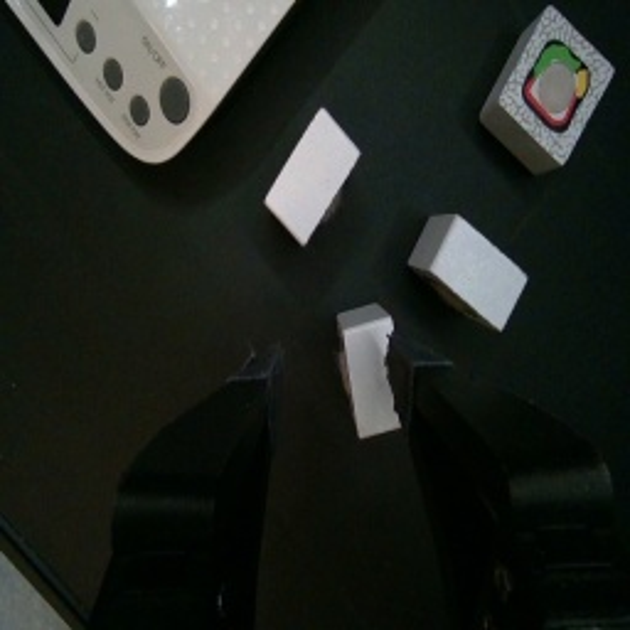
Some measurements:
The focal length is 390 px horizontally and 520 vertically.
How much distance separates the camera from the spot at pixel (306,458)? A rough figure will do. Tell me briefly.
Answer:
22 centimeters or so.
Find the real distance, not the image one, between the spot at pixel (382,490) and the spot at pixel (139,439). A rough figure will do. Tell me briefly.
Answer:
~14 centimeters
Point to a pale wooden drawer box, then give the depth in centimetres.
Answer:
I don't see a pale wooden drawer box.
